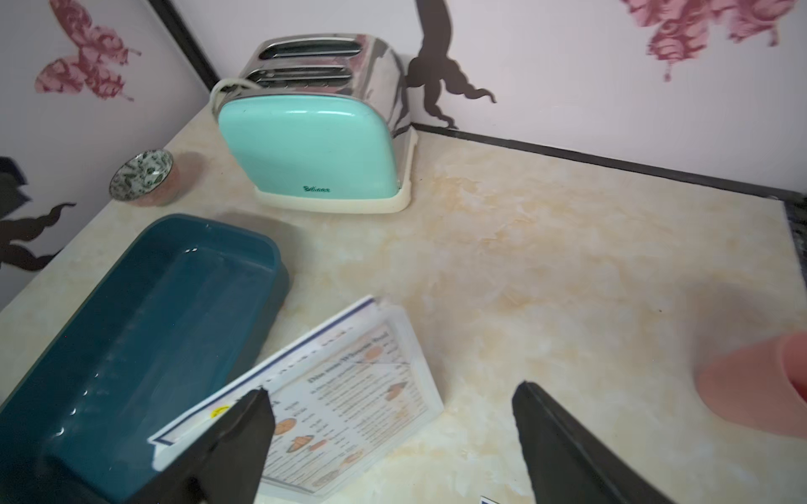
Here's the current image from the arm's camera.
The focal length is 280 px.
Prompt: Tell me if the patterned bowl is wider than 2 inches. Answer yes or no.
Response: yes

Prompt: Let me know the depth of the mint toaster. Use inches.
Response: 13.5 inches

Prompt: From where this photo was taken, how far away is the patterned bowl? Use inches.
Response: 22.0 inches

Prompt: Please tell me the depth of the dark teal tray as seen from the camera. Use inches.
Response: 16.5 inches

